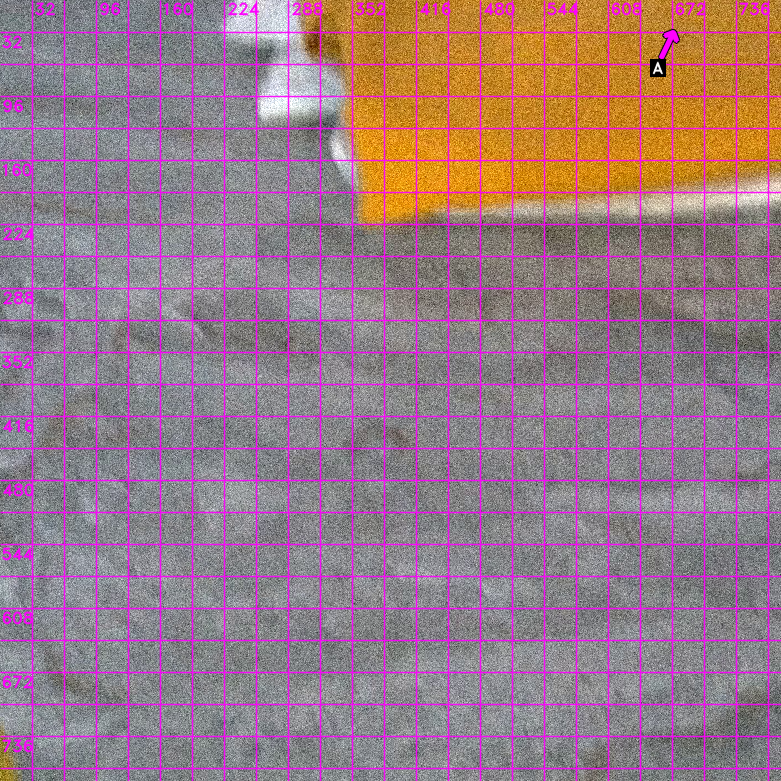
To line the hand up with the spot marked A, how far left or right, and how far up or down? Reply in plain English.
2.7 in to the right and 2.8 in up.
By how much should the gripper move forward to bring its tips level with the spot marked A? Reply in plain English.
Still 8.0 in.
